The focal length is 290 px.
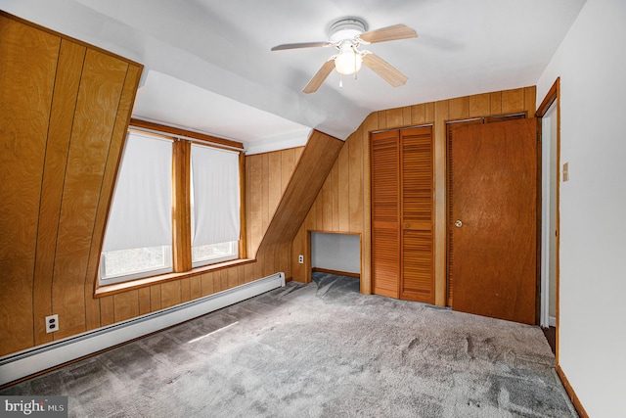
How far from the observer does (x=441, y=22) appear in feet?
5.70

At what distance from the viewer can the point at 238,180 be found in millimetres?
3699

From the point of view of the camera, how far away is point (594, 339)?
1.45 meters

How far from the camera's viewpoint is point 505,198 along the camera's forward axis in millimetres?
2812

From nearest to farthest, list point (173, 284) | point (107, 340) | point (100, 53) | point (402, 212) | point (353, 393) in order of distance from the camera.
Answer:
point (100, 53) < point (353, 393) < point (107, 340) < point (173, 284) < point (402, 212)

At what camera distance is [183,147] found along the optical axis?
303 centimetres

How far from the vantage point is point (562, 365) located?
1.88 meters

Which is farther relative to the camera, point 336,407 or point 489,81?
point 489,81

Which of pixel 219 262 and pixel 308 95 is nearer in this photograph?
pixel 308 95

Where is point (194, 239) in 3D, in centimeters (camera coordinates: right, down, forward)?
(-131, 33, 319)

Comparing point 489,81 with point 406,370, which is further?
point 489,81

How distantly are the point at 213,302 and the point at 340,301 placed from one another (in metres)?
1.44

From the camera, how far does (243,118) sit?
273cm

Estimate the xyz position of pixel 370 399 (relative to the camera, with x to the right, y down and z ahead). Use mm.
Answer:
(342, 1138, 1725)

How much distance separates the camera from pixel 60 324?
2.14 meters

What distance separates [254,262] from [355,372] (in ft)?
6.76

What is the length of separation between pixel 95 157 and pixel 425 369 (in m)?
2.61

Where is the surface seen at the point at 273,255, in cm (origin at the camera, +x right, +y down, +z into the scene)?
(-55, 66, 403)

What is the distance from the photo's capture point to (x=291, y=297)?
3582 millimetres

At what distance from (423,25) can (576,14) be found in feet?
2.80

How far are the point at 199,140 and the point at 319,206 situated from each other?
1738 mm

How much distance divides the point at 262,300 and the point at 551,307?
2.95m

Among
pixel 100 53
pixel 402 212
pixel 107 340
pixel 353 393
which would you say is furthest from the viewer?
pixel 402 212
